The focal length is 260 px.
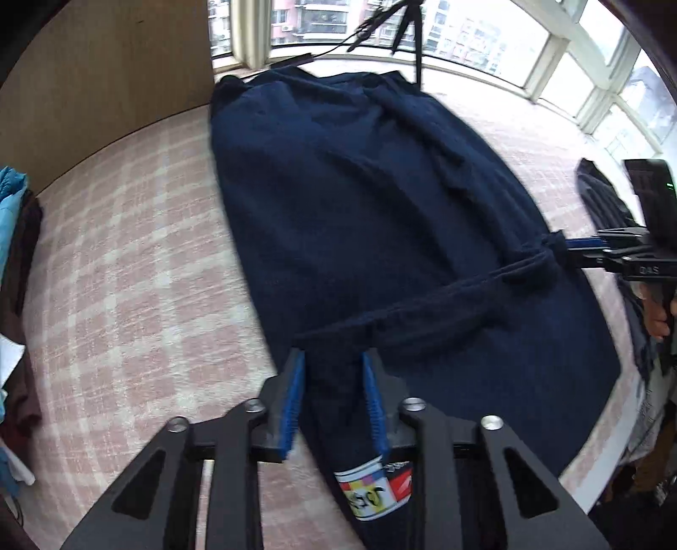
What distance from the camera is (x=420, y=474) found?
0.158 ft

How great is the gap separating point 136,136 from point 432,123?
1.177 feet

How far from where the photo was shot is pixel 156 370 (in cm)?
12.7

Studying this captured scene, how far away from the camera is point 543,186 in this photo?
0.259m

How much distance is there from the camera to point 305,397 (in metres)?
0.119

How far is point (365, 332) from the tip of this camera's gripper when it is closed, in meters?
0.020

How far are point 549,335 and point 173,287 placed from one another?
27.0 centimetres

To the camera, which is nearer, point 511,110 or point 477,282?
point 477,282

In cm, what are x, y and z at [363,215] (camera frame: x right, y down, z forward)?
(1.9, -4.6, 16.8)

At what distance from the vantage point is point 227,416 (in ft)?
0.222

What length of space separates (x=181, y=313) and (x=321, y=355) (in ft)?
0.308

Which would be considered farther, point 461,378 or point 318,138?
point 318,138

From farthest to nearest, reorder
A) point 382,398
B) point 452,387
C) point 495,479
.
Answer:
point 452,387 → point 382,398 → point 495,479

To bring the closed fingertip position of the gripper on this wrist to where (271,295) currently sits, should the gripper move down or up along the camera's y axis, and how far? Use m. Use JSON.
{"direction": "up", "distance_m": 0.029}

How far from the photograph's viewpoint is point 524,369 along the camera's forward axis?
0.132 metres

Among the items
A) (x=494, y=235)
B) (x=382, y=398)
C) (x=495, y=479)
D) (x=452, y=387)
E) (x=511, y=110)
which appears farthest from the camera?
(x=511, y=110)

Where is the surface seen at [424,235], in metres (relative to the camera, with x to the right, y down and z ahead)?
(0.060, -0.033, 0.167)

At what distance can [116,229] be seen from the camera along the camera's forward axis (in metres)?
0.164

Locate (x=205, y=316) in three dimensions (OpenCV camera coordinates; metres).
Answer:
(-0.080, 0.019, 0.146)

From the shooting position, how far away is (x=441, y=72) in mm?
411

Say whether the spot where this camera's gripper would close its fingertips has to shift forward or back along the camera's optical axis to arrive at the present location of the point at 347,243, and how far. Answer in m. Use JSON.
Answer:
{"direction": "forward", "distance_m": 0.028}

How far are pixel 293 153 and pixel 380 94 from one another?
0.532 feet

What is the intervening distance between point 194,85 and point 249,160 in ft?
0.622

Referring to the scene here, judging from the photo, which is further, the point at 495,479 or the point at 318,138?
the point at 318,138

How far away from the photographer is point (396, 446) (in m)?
0.062

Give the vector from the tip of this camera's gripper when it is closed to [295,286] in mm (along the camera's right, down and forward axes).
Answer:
(-22, -34, 18)

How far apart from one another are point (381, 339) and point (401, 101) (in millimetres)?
266
